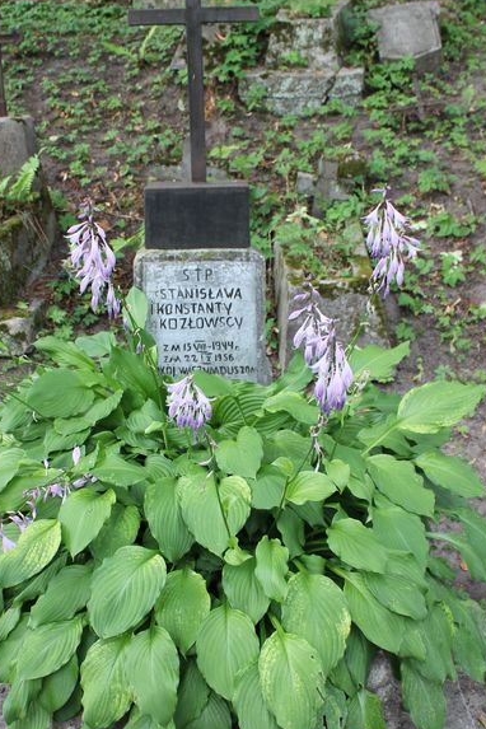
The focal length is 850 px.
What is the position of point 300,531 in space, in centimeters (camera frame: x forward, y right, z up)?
(301, 20, -59)

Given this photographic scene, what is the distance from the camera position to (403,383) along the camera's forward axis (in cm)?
572

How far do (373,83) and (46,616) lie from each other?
699 centimetres

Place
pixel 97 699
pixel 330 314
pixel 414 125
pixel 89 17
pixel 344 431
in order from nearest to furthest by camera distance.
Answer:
pixel 97 699 < pixel 344 431 < pixel 330 314 < pixel 414 125 < pixel 89 17

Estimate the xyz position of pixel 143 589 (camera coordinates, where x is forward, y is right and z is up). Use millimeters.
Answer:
(2628, -313, -705)

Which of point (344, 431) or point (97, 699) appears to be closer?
point (97, 699)

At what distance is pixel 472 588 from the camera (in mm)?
4232

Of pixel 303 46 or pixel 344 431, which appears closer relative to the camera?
pixel 344 431

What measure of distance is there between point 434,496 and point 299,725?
1.16 metres

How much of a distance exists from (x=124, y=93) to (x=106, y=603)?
23.3ft

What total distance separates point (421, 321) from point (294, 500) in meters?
3.63

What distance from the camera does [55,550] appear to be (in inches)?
111

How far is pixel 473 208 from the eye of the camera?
705cm

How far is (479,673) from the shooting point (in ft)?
10.5

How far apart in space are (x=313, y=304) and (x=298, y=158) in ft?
16.0

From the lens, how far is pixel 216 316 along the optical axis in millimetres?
4332

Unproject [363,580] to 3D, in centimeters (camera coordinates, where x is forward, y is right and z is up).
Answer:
(282, 40, -72)

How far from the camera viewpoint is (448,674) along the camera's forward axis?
296 cm

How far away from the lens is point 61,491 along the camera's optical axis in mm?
3030

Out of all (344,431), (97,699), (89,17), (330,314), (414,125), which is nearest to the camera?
(97,699)

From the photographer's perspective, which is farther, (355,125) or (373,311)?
(355,125)

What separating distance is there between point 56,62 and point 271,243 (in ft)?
14.0

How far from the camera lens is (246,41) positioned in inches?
343
